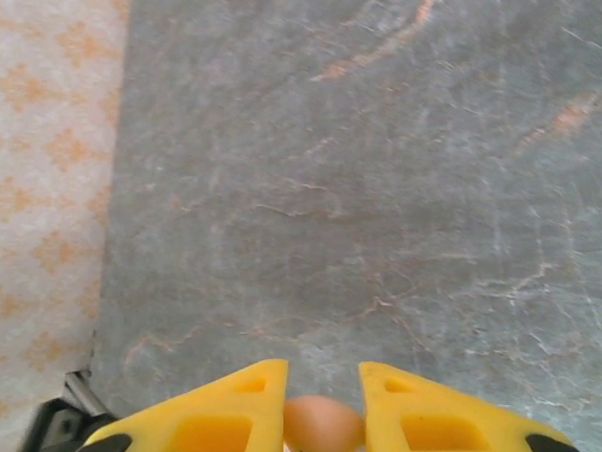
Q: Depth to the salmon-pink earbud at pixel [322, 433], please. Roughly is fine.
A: 9 cm
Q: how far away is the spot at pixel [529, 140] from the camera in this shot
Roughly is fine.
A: 23 cm
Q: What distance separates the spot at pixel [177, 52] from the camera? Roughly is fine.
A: 50 cm
